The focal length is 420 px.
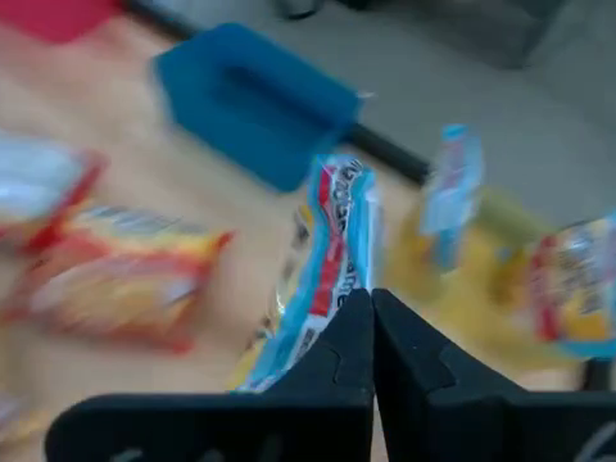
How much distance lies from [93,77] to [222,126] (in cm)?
20.0

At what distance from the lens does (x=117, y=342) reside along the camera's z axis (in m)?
0.32

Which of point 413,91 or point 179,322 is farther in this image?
point 413,91

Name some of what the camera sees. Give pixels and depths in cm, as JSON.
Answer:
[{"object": "pale blue packet", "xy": [317, 277], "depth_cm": 13.5}]

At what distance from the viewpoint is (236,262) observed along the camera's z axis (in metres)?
0.38

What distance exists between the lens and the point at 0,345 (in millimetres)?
307

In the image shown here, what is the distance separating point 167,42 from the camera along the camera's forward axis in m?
0.55

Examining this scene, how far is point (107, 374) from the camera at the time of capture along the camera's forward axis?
0.31 meters

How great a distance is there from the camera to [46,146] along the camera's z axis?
39.4cm

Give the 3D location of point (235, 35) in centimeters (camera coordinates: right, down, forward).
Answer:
(-8.2, -22.3, 48.0)

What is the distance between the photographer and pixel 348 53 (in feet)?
7.05

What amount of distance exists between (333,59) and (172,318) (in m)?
1.99

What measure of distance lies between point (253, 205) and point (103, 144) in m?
0.16

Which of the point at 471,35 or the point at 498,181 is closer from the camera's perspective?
the point at 498,181

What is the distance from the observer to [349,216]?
0.459 ft

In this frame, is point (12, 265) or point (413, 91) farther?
point (413, 91)

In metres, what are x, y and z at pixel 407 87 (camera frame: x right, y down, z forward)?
(0.509, -0.727, 2.085)

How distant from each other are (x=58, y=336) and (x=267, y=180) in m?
0.22
